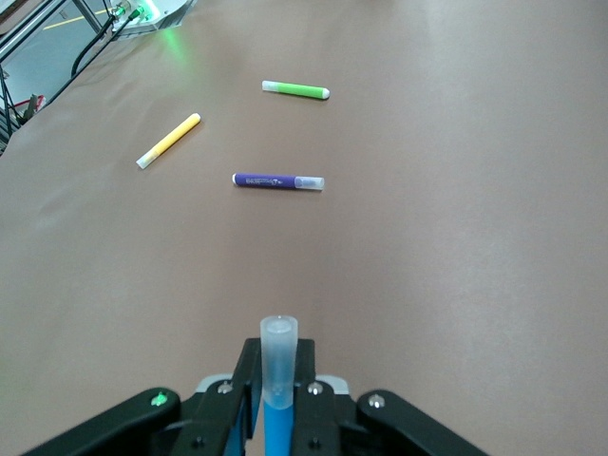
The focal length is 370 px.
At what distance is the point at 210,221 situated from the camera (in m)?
0.483

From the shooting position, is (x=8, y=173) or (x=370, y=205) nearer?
(x=370, y=205)

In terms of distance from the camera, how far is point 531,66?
48.6 cm

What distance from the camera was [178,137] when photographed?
0.614 m

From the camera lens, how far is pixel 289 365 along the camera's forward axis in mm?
148

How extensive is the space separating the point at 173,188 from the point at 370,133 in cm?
29.6

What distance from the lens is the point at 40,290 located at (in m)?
0.499

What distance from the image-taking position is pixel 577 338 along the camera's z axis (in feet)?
0.958

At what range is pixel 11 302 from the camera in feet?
1.642

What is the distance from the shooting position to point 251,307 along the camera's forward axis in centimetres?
39.2

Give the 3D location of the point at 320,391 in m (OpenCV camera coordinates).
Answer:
(0.005, 0.052, 0.116)

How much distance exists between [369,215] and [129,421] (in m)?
0.347

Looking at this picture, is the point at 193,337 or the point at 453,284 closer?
the point at 453,284

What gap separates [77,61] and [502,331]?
1.124 meters

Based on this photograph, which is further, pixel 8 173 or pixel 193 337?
pixel 8 173

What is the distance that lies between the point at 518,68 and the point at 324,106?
269mm

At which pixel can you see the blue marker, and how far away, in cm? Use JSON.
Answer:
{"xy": [279, 418], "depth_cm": 15.1}

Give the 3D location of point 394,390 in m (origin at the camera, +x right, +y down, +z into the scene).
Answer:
(0.074, 0.136, 0.307)
